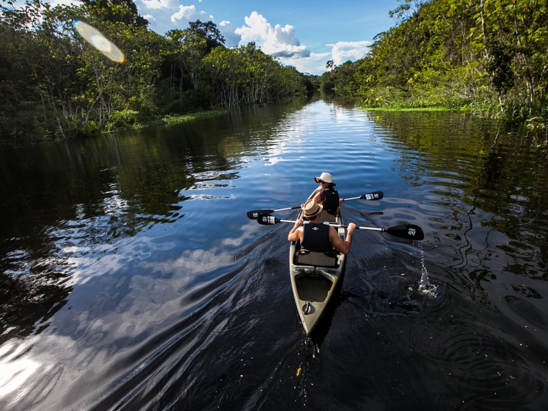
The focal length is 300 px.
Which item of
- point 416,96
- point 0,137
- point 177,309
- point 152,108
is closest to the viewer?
point 177,309

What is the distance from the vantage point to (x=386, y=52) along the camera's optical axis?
39932mm

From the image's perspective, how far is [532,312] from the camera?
3.85m

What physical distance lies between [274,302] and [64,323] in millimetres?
3329

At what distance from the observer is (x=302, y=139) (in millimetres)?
20242

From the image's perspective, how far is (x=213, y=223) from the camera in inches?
333

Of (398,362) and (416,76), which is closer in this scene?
(398,362)

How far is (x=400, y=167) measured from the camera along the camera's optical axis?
1156 centimetres

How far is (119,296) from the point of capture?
18.7 feet

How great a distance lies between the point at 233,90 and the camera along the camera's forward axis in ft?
217

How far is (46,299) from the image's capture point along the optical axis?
586 cm

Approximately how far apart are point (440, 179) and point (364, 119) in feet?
68.2

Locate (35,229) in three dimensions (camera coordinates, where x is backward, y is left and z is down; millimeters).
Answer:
(-9253, 6644, 671)

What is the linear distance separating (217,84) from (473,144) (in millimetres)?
56139

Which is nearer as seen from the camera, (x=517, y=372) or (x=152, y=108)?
(x=517, y=372)

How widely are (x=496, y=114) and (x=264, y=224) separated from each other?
20907mm

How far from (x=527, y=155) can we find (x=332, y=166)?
25.0ft

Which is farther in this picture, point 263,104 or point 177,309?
point 263,104

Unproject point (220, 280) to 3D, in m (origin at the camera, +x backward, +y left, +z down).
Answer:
(-5.66, 0.96, 1.39)

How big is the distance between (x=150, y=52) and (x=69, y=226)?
130 feet

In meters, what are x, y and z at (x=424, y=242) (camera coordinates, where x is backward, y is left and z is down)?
(-6.03, -3.21, 0.79)

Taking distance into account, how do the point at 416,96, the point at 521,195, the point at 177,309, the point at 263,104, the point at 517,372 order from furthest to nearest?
the point at 263,104, the point at 416,96, the point at 521,195, the point at 177,309, the point at 517,372

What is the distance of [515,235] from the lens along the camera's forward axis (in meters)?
5.69
